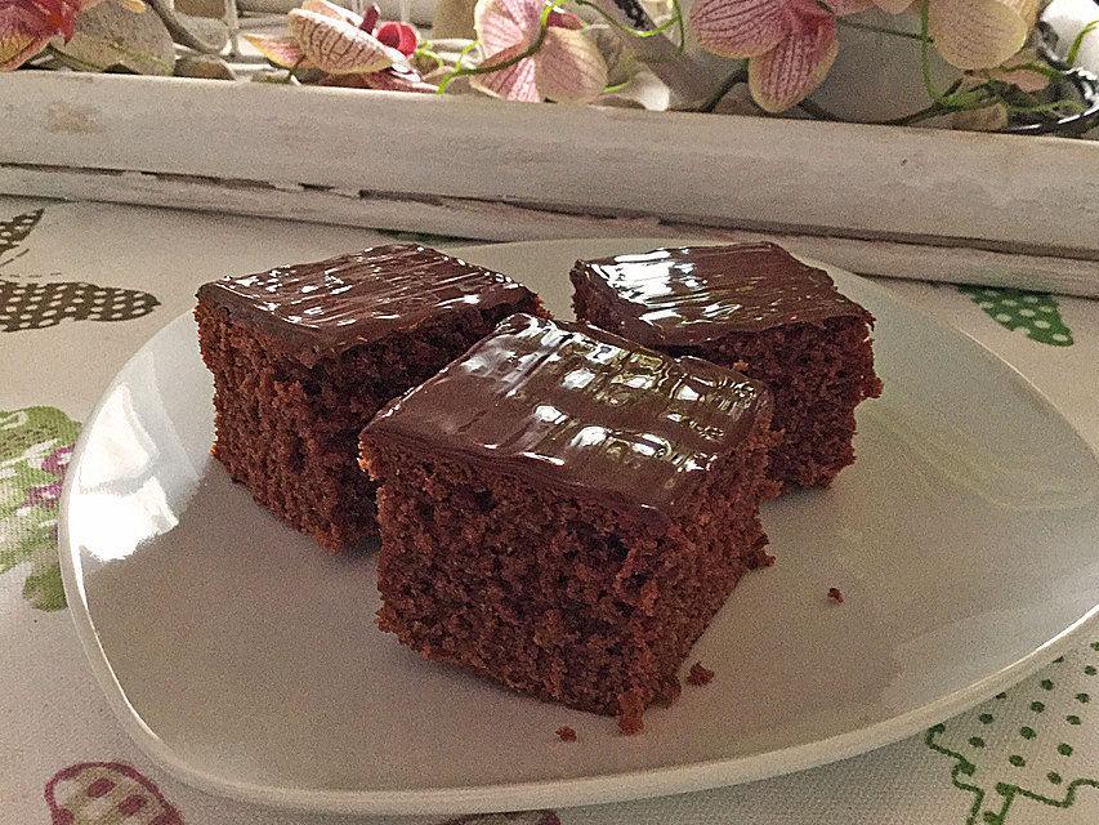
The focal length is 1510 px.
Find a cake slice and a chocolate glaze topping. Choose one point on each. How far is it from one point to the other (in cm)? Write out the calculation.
Cake slice: at (570, 512), depth ≈ 26.2 cm
Chocolate glaze topping: at (577, 414), depth ≈ 27.4 cm
Difference in the image plane ≈ 1.7 cm
Depth difference = 27.4 - 26.2 = 1.2 cm
Distance = sqrt(difference in the image plane^2 + depth difference^2) = sqrt(1.7^2 + 1.2^2) = 2.1 cm
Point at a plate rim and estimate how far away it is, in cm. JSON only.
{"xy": [621, 779], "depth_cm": 24.2}
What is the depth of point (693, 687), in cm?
27.6
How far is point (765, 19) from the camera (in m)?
0.40
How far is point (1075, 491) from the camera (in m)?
0.32
